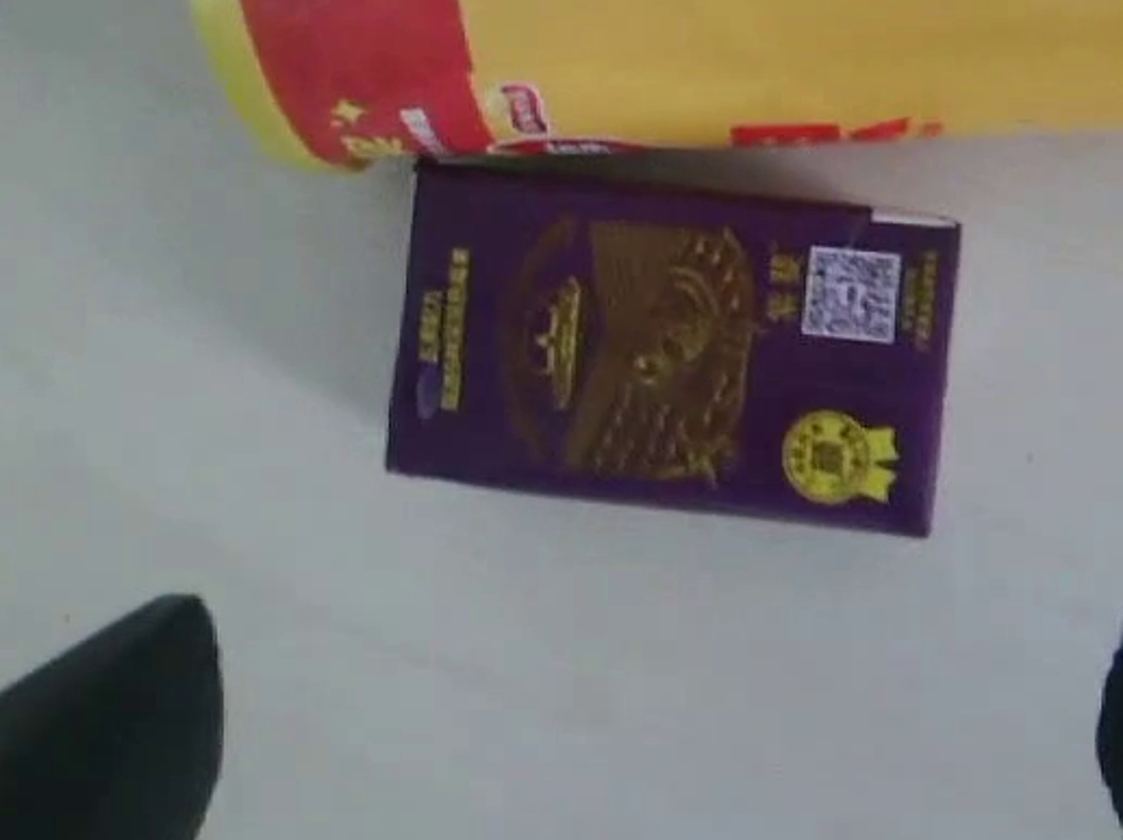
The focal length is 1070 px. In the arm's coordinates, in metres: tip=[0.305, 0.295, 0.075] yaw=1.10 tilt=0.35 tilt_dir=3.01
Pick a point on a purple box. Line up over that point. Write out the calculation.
Purple box: at (617, 344)
Where the gripper would land: (713, 554)
Gap right in the picture: about -0.013 m
Gap up in the picture: about 0.038 m
Picture right, in the arm's axes = (cos(yaw), sin(yaw)) = (cos(1.10), sin(1.10)) = (0.454, 0.891)
Picture up, in the arm's axes = (-sin(yaw), cos(yaw)) = (-0.891, 0.454)
Move = gap right * picture right + gap up * picture up = -0.013 * (0.454, 0.891) + 0.038 * (-0.891, 0.454) = (-0.040, 0.006) m
New position = tip + move = (0.305, 0.295) + (-0.040, 0.006) = (0.265, 0.301) m
Distance to move = sqrt((-0.040)^2 + 0.006^2) = 0.040 m
Lined up already (within 0.02 m)? 0.040 >= 0.02, so no
